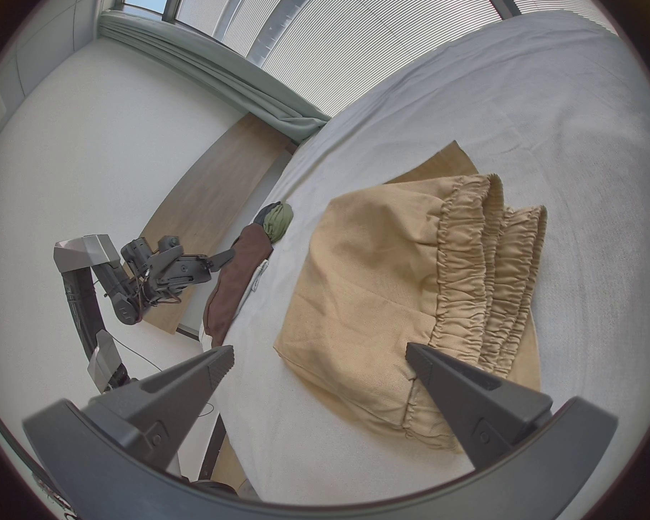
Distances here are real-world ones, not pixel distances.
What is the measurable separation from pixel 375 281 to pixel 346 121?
2.591 ft

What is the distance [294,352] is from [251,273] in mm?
352

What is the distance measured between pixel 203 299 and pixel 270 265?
67.2 centimetres

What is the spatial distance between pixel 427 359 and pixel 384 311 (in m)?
0.07

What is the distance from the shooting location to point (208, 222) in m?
0.88

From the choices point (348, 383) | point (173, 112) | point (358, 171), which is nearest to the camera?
point (348, 383)

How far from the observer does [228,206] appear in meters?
0.96

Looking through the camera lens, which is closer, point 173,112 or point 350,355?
point 350,355

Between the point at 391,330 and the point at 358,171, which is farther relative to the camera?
the point at 358,171

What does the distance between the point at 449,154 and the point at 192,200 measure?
110.9 cm

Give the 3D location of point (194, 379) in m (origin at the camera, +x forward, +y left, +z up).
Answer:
(0.055, 0.050, -0.047)

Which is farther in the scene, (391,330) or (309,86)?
(309,86)

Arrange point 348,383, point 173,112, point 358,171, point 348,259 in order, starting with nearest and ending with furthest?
1. point 348,383
2. point 348,259
3. point 358,171
4. point 173,112

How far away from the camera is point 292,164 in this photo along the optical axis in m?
1.00

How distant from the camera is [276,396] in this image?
203mm

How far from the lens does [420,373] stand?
0.258 ft

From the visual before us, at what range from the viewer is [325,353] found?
135 mm

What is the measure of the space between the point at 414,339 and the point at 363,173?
296mm

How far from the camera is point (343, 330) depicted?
145mm

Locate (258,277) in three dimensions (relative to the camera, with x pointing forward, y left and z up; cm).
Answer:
(46.5, 17.3, -4.5)

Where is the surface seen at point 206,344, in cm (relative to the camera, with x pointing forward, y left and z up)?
(60.5, 45.6, -33.1)

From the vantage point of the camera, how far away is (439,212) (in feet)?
0.40

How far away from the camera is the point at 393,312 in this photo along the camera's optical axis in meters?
0.13
